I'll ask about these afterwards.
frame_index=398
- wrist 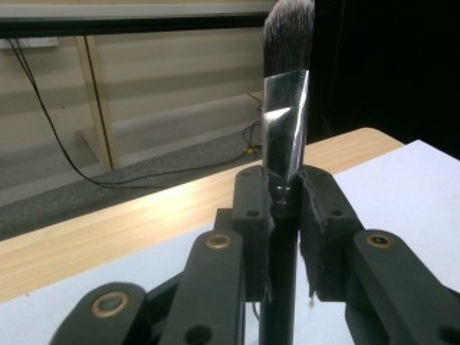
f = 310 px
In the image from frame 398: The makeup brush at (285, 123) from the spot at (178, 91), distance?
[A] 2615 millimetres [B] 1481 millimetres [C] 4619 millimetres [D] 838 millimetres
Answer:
[B]
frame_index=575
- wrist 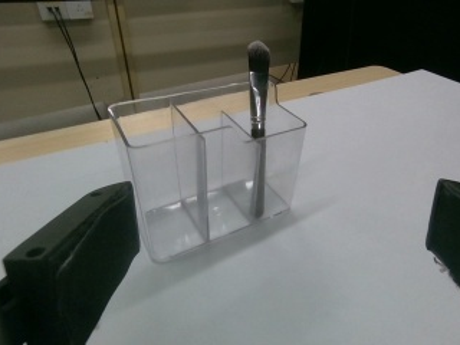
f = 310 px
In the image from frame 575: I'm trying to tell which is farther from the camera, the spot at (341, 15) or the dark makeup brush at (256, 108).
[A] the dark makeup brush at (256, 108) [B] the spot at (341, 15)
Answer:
[B]
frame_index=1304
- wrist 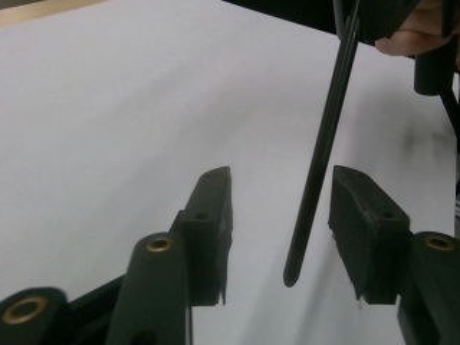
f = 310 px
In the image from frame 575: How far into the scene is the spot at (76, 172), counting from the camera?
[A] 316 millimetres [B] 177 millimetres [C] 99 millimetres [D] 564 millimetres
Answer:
[A]
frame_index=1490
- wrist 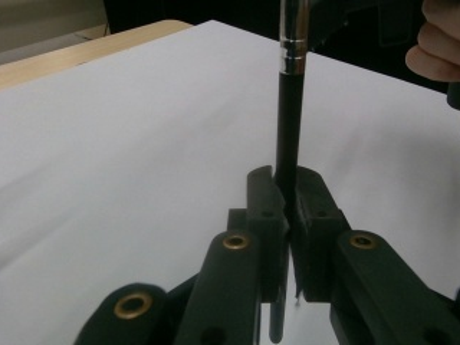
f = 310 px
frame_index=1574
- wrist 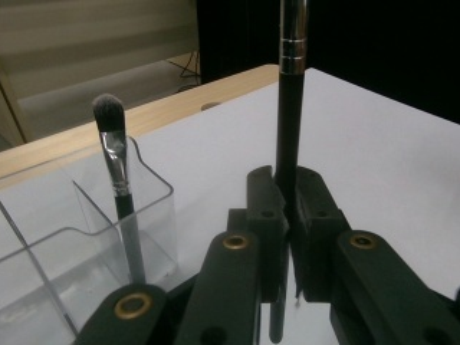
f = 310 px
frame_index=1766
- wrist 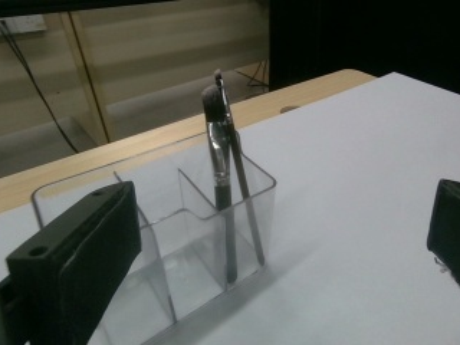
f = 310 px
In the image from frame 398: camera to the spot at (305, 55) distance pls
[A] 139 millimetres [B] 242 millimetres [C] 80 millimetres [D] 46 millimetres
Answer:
[C]
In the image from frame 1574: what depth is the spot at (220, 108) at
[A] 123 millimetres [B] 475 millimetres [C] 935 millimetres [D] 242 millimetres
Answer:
[B]
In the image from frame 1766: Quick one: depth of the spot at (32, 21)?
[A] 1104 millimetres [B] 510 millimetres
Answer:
[A]
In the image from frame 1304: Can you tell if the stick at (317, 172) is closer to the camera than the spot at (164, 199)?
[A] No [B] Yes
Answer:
[B]
